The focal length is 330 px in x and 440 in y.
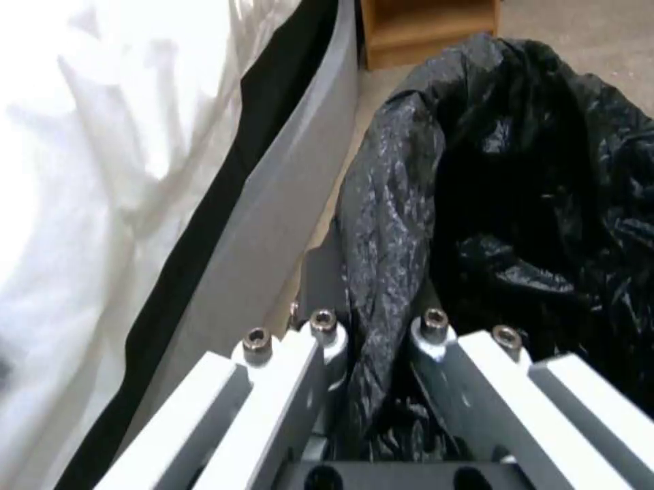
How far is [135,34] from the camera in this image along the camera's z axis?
0.287 meters

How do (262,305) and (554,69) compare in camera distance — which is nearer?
(554,69)

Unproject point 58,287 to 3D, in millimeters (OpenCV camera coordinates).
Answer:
(-191, 23, 233)

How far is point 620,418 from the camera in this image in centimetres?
6.5

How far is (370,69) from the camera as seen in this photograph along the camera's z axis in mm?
1157

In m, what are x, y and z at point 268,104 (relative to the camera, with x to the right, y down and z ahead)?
(-0.114, -0.202, 0.636)

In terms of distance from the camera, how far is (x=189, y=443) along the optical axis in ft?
0.215

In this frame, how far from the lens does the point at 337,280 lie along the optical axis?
0.108 metres

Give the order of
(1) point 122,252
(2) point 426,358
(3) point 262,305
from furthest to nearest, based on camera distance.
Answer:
(3) point 262,305 → (1) point 122,252 → (2) point 426,358

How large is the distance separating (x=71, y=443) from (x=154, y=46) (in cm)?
26.7

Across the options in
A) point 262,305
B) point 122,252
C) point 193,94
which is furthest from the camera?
point 262,305

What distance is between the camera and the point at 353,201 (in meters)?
0.117

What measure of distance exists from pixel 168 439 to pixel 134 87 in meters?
0.294

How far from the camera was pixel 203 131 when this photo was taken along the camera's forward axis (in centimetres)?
38.3

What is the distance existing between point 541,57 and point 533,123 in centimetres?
2.2

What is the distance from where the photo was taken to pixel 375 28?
116.4cm

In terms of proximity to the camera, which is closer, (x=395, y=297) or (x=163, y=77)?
(x=395, y=297)

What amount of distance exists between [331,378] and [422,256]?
0.039 metres

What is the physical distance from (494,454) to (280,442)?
0.047m

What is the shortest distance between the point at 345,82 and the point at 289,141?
0.301m

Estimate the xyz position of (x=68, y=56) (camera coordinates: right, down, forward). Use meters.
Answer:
(-0.189, -0.103, 0.238)

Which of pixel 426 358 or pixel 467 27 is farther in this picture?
pixel 467 27

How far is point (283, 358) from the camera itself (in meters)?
0.082
